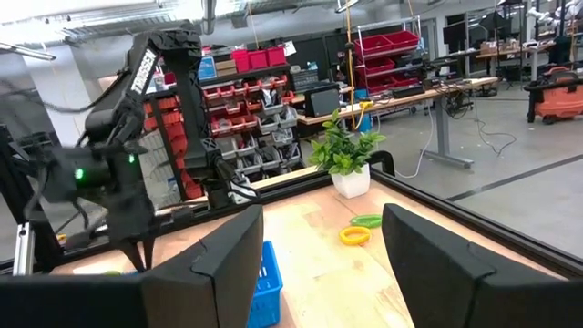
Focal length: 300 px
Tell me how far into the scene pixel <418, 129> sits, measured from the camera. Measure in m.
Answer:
4.21 m
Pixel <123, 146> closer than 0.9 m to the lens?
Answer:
yep
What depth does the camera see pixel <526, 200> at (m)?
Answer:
2.02 m
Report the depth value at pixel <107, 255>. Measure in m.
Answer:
0.60 m
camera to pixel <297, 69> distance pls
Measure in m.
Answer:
4.63 m
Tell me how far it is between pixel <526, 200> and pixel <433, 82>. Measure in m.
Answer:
1.31 m
